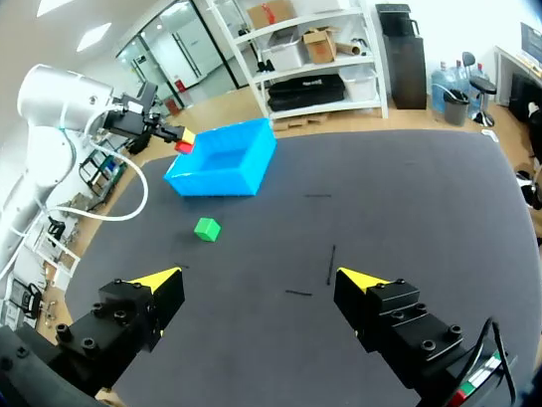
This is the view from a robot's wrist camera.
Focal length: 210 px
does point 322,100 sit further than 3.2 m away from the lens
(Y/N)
N.
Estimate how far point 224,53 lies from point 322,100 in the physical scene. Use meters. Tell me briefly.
Somewhere around 2.46 m.
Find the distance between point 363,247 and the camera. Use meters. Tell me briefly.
About 0.26 m.
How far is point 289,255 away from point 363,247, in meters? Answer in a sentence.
My estimate is 0.11 m.
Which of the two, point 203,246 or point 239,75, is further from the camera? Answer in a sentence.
Point 239,75 sits farther back.
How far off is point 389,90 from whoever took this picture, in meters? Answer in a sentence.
Point 389,90 sits about 1.61 m away.
